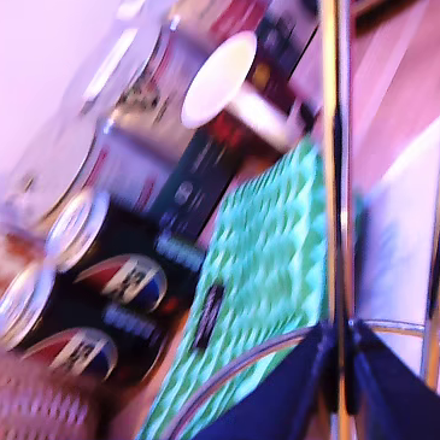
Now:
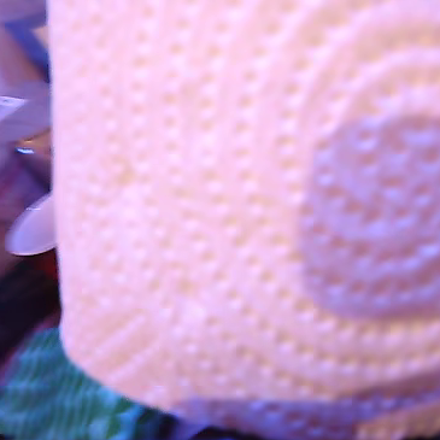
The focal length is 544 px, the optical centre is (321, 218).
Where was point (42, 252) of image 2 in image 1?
[214, 115]
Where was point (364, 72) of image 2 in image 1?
out of view
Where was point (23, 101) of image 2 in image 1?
out of view
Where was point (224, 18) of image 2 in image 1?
out of view
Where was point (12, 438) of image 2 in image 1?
[231, 284]
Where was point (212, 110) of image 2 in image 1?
out of view
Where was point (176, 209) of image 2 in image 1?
out of view
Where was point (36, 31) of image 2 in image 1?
out of view
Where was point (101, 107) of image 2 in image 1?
out of view
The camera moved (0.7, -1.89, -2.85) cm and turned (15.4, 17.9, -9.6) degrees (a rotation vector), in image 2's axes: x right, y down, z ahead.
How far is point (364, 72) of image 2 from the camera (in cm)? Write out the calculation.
In image 1: out of view, so can't triangulate
Depth ≈ 6.1 cm
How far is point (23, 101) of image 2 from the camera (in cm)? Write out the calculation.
In image 1: out of view, so can't triangulate
Depth ≈ 54.7 cm
